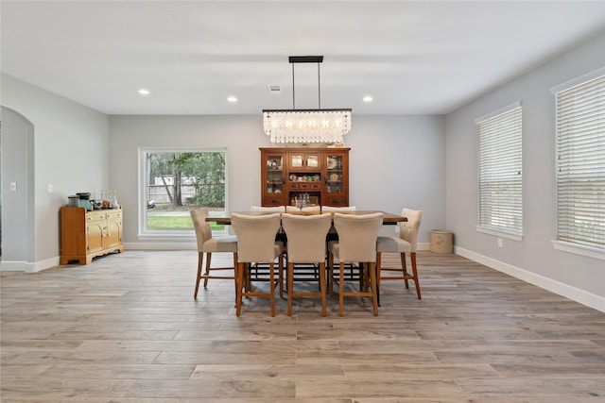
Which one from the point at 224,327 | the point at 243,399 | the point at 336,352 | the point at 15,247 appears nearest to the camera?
the point at 243,399

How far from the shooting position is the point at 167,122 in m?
5.84

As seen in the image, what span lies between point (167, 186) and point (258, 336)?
15.0ft

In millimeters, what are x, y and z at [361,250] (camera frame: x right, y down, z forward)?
(517, 430, 2766)

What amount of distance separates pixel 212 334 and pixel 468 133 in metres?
4.81

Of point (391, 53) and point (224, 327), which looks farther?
point (391, 53)

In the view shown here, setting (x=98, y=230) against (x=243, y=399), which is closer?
(x=243, y=399)

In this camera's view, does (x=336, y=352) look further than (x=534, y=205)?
No

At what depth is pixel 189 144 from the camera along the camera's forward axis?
5844 mm

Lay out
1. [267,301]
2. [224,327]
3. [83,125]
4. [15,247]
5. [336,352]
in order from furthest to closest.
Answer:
1. [83,125]
2. [15,247]
3. [267,301]
4. [224,327]
5. [336,352]

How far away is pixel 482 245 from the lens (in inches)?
184

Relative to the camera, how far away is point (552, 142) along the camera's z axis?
11.0ft

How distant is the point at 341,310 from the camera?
2.70 m

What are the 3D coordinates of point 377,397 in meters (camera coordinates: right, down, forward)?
(0.39, 1.02, 1.65)

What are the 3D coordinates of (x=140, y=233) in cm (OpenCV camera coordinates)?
(-303, 60, 591)

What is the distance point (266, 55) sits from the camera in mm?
3209

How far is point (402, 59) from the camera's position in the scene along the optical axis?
3.34 m

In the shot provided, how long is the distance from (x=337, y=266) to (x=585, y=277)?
2.54m

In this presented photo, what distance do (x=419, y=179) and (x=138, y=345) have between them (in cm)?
508

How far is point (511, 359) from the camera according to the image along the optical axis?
2012 millimetres

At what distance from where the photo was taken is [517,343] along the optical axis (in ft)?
7.27

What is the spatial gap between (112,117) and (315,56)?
4.48m

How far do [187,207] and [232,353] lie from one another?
14.6ft
